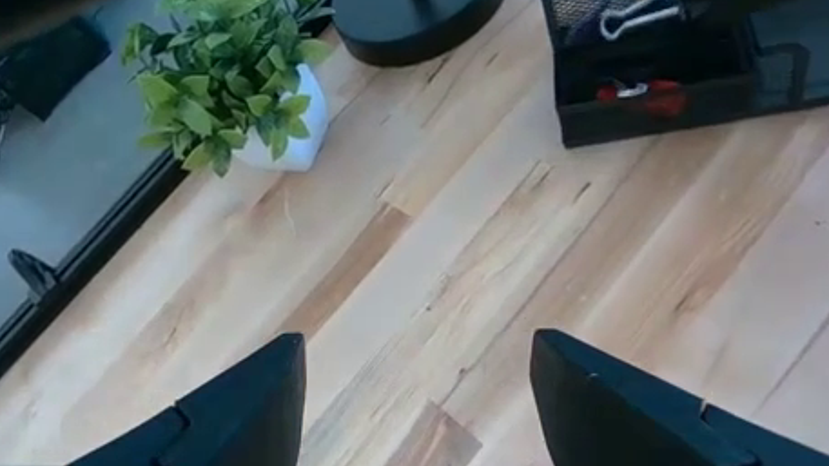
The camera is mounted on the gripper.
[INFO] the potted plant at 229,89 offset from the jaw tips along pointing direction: 12 inches
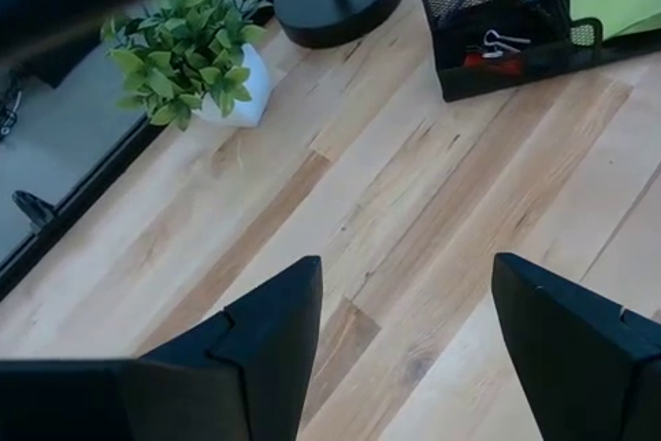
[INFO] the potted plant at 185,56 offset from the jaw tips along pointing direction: 11 inches
